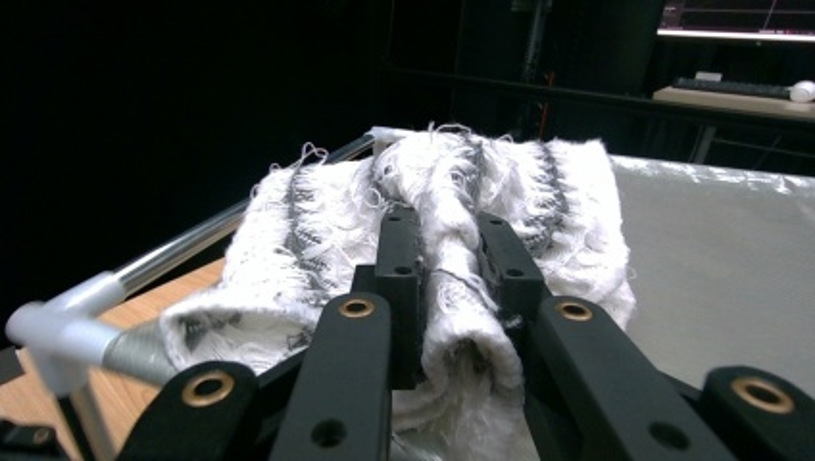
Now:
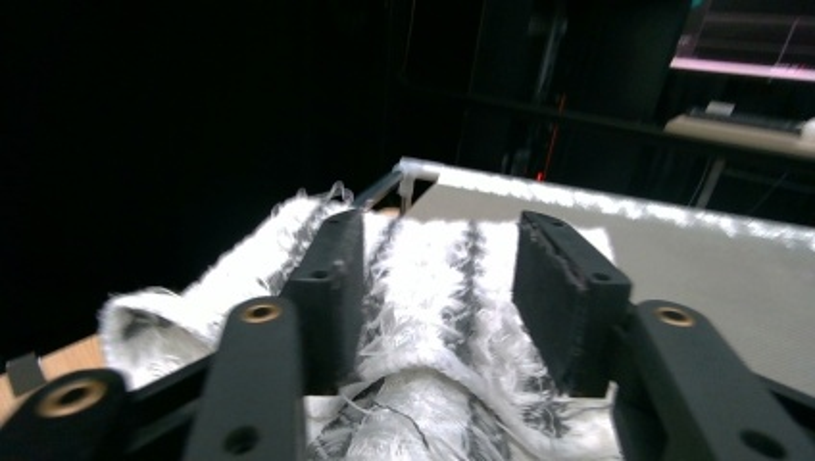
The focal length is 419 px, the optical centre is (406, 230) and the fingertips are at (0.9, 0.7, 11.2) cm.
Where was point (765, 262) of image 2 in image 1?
[725, 202]
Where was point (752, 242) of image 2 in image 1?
[716, 187]
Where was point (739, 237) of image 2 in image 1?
[704, 181]
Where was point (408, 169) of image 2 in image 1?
[379, 135]
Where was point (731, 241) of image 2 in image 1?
[695, 185]
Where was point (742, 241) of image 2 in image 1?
[707, 185]
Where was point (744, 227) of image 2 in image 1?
[711, 173]
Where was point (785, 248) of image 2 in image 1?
[749, 190]
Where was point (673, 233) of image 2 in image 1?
[638, 180]
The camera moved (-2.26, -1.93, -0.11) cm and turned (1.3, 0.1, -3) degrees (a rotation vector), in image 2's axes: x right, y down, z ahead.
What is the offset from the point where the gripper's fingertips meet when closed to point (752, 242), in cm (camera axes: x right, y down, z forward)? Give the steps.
Match in image 1: (716, 187)
Lens distortion: small
Corrected for the turn = (716, 187) rotated by (-1.3, -0.1, 3) degrees = (716, 213)
Parallax in x = 716 − 752 = -36 px
Pixels from centre = 716 − 406 = 310 px
Depth = (focal length × move right − pixels from centre × move ahead) / parallax = (419 × (-2.26) − 310 × (-0.11)) / (-36) = (-946.94 − (-34.1)) / (-36) = -912.84 / (-36) = 25.4 cm
Right of the camera ≈ 21.2 cm
Down from the camera ≈ 0.8 cm
Offset = (right, down, depth) − fingertips = (21.2, 0.8, 25.4) − (0.9, 0.7, 11.2) = (20.3, 0.1, 14.2) cm
Would the fingertips close on that exact spot? no
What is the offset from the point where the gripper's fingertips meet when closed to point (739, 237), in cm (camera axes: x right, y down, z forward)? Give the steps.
Match in image 1: (704, 181)
Lens distortion: small
Corrected for the turn = (704, 181) rotated by (-1.3, -0.1, 3) degrees = (704, 206)
Parallax in x = 704 − 739 = -35 px
Pixels from centre = 704 − 406 = 298 px
Depth = (focal length × move right − pixels from centre × move ahead) / parallax = (419 × (-2.26) − 298 × (-0.11)) / (-35) = (-946.94 − (-32.78)) / (-35) = -914.16 / (-35) = 26.1 cm
Right of the camera ≈ 20.9 cm
Down from the camera ≈ 0.4 cm
Offset = (right, down, depth) − fingertips = (20.9, 0.4, 26.1) − (0.9, 0.7, 11.2) = (20.0, -0.3, 14.9) cm
Would the fingertips close on that exact spot? no
